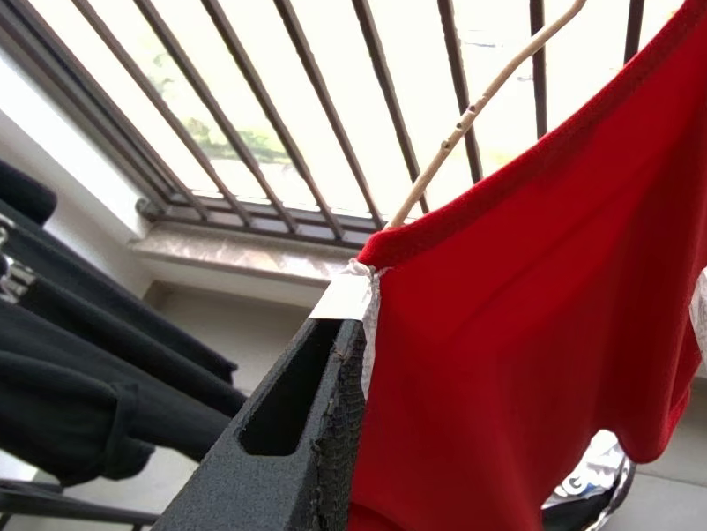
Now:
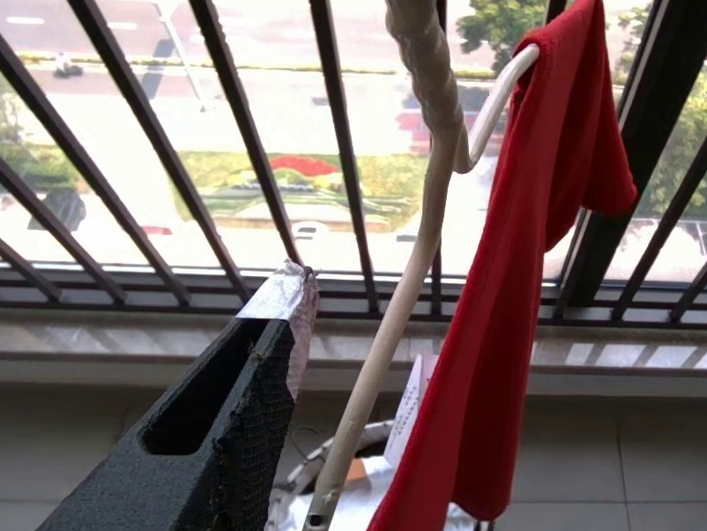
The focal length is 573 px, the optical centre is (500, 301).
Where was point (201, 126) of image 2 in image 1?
[423, 88]
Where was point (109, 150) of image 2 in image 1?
[351, 107]
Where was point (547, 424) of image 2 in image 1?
[702, 409]
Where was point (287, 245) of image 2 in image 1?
hidden
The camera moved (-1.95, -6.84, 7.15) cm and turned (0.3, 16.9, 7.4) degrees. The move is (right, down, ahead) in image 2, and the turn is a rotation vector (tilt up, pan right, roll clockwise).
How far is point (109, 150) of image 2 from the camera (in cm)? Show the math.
Match in image 1: (351, 107)
Lens distortion: too large to triangulate
Depth ~ 87.0 cm
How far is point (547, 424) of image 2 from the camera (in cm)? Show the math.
Match in image 1: (702, 409)
Lens distortion: small
With the camera's turn undone = (702, 409) rotated by (-0.3, -16.9, -7.4) degrees = (537, 391)
Disparity in y = 391 - 424 = -33 px
Pixels from centre = 391 - 301 = 90 px
Depth = (focal length * move down - pixels from centre * move ahead) / disparity = (573 * (-6.84) - 90 * 7.15) / (-33) = (-3919.32 - 643.5) / (-33) = -4562.82 / (-33) = 138.3 cm
